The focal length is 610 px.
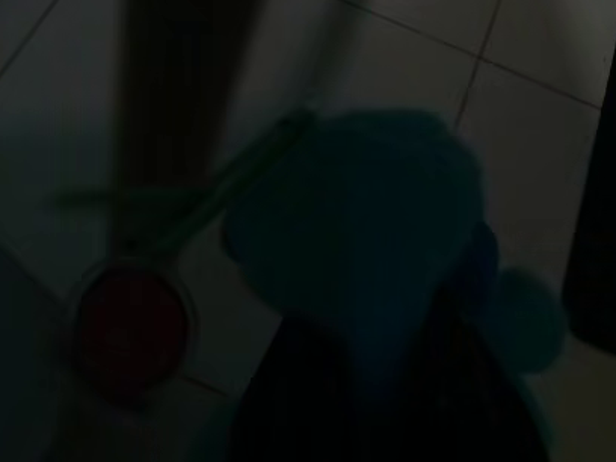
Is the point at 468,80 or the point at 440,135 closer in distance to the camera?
the point at 440,135

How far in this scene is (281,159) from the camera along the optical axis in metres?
0.09

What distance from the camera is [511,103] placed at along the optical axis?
85.5 cm

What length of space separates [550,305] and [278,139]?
0.164 feet

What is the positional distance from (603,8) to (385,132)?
1.02m

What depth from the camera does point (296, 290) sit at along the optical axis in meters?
0.09

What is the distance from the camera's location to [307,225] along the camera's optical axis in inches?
3.45

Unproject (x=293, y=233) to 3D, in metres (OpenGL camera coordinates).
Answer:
(-0.002, 0.000, -0.089)

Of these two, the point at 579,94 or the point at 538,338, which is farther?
the point at 579,94

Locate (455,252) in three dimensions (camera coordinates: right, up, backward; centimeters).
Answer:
(2.1, -0.3, -8.7)

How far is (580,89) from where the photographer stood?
88.0 centimetres

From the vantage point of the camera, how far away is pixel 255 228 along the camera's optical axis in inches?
3.62

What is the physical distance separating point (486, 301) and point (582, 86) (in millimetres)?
903

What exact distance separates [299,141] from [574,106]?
88.4cm

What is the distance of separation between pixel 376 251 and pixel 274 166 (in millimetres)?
21

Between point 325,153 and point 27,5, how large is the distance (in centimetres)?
86.9

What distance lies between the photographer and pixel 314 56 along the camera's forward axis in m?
0.84

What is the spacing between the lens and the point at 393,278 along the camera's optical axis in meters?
0.08

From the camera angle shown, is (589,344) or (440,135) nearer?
(440,135)

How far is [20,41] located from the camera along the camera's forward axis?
0.80 meters

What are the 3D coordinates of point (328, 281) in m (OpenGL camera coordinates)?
(0.003, -0.007, -0.084)
